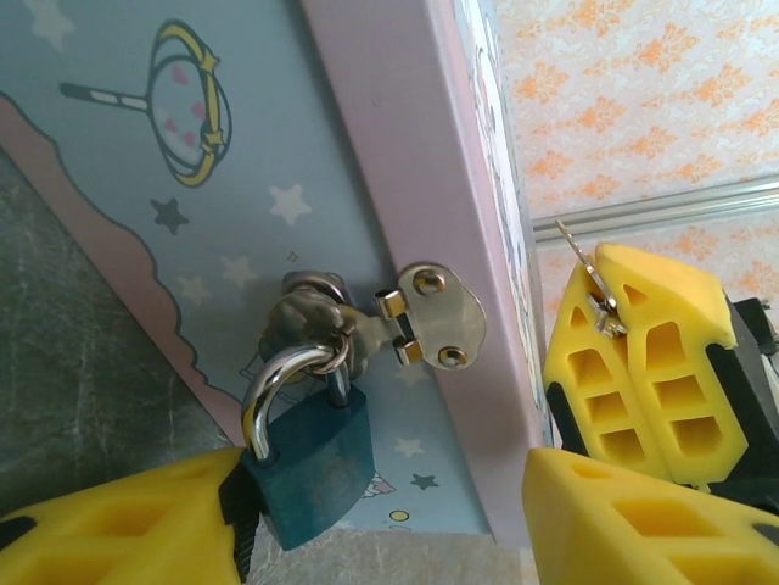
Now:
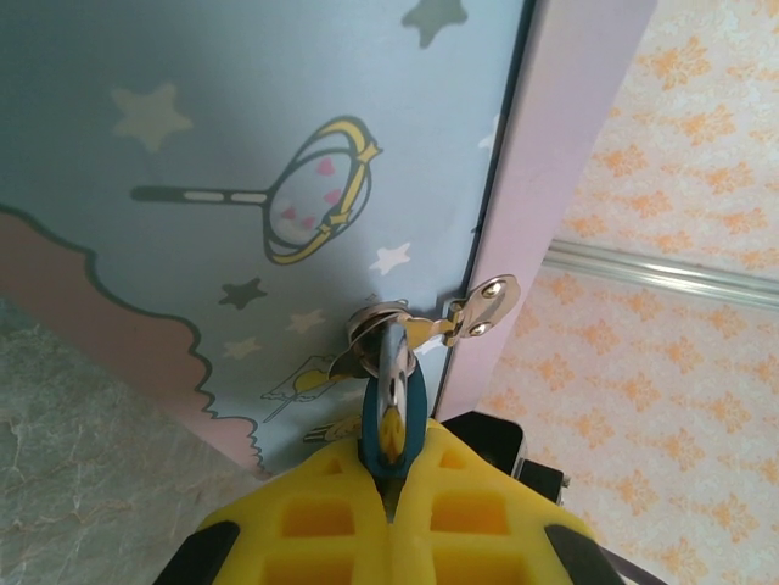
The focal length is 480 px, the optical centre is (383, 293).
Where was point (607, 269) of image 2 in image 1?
[738, 205]
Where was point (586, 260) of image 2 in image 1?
[707, 204]
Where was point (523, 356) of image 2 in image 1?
hidden
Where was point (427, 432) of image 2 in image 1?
moved
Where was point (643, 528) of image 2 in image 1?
out of view
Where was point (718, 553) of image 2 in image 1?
out of view
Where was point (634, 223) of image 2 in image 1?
[754, 145]
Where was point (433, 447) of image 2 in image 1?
moved
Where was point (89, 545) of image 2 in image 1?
out of view
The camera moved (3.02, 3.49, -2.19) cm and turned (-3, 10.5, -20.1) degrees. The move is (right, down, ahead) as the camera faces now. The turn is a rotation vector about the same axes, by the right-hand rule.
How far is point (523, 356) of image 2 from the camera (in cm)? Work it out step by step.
In image 1: hidden, so can't triangulate
Depth ≈ 73.4 cm
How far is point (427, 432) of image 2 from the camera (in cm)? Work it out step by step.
In image 1: it moved, so can't triangulate
Depth ≈ 8.9 cm
